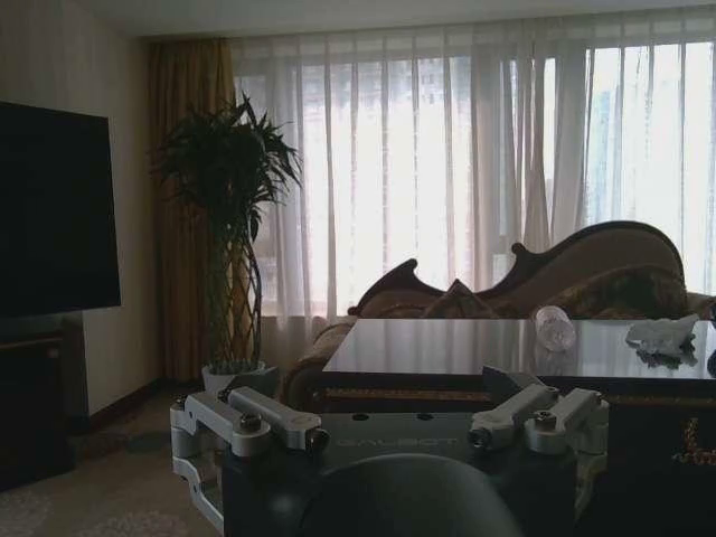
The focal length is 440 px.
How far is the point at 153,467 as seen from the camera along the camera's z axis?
1.940 metres

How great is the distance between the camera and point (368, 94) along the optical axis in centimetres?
283.1

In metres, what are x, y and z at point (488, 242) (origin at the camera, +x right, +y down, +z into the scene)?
(0.836, -0.195, 2.829)

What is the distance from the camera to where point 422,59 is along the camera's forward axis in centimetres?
277.6

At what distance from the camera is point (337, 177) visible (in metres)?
2.898

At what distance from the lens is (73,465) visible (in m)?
1.947

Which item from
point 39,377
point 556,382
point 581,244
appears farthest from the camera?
point 581,244

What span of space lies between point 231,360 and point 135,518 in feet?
3.093

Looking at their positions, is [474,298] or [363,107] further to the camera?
[363,107]

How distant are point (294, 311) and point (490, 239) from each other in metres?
1.384

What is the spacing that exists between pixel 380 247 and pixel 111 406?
6.077 feet

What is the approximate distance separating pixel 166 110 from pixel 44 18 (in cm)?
77.7

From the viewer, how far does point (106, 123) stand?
82.99 inches

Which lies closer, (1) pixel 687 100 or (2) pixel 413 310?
(2) pixel 413 310

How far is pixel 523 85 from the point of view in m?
2.723

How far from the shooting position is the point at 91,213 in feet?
6.831

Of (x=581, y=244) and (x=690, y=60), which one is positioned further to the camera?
(x=690, y=60)

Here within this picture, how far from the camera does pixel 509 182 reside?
9.119ft

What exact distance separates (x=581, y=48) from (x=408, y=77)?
3.513 ft

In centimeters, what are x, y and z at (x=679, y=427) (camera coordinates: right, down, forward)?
(48.1, 23.3, 65.0)

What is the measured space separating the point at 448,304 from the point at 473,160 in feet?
3.982

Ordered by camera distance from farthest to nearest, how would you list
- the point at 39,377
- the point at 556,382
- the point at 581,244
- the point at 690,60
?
the point at 690,60 → the point at 581,244 → the point at 39,377 → the point at 556,382

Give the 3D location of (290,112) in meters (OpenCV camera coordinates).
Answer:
(-0.450, -1.058, 2.899)
